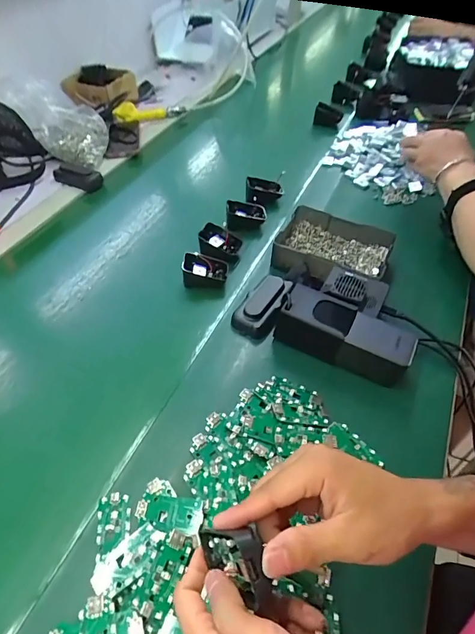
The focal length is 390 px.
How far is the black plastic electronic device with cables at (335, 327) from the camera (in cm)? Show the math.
Opposite edges: (248, 294), (415, 353)
Physical span ≈ 23.2 cm
Apparent span = sqrt((415 - 248)^2 + (353 - 294)^2) = 177 px
Distance from the camera = focal length * physical span / apparent span = 390 * 23.2 / 177 = 51.1 cm
